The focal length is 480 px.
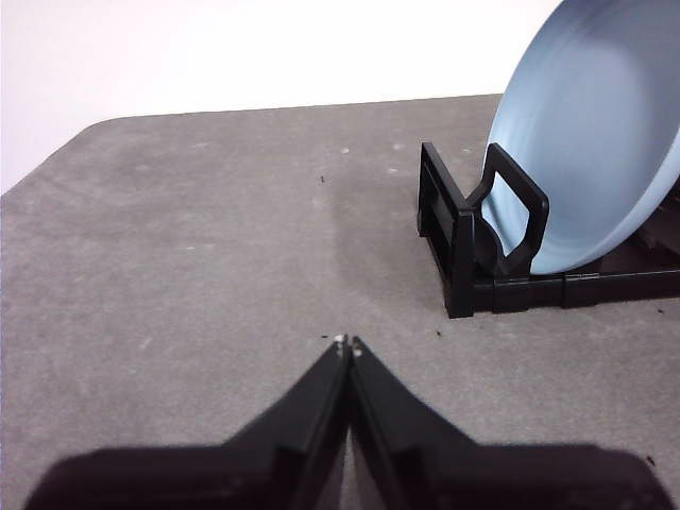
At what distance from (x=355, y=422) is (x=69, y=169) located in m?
0.585

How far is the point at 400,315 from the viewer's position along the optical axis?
323 mm

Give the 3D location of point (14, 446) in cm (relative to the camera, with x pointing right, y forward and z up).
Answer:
(-17.3, 24.9, -9.9)

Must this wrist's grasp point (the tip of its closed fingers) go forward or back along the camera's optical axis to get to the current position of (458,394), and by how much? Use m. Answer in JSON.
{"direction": "forward", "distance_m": 0.131}

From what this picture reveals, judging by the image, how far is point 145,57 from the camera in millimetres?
703

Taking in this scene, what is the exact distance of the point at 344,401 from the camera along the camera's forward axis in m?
0.110

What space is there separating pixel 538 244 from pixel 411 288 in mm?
91

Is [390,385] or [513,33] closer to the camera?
[390,385]

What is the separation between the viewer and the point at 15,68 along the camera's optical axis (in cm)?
69.2

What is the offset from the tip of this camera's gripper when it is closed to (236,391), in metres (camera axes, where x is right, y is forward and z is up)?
(-0.063, 0.140, -0.050)

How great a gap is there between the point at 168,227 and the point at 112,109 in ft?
1.332

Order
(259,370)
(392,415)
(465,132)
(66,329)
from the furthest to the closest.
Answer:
1. (465,132)
2. (66,329)
3. (259,370)
4. (392,415)

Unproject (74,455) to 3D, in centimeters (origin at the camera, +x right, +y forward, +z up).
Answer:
(-13.7, 24.4, -10.1)

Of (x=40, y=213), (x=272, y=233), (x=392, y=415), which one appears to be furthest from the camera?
(x=40, y=213)

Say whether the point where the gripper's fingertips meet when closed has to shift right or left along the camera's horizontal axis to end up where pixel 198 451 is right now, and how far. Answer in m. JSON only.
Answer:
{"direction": "left", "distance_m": 0.017}

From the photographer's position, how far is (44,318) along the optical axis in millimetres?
337

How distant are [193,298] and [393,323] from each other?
14.5 centimetres

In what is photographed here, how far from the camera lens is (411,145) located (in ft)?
1.926

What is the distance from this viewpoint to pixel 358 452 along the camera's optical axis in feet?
0.349

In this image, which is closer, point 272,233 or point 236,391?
point 236,391

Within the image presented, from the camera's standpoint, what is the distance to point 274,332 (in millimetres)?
314

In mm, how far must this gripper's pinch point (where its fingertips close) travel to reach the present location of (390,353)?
166

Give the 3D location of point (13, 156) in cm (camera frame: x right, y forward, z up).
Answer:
(-51.9, 75.0, 15.4)

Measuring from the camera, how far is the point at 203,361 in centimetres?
29.4

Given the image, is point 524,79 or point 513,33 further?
point 513,33

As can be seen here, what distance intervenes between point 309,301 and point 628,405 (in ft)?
0.653

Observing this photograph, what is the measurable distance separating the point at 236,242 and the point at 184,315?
9.6cm
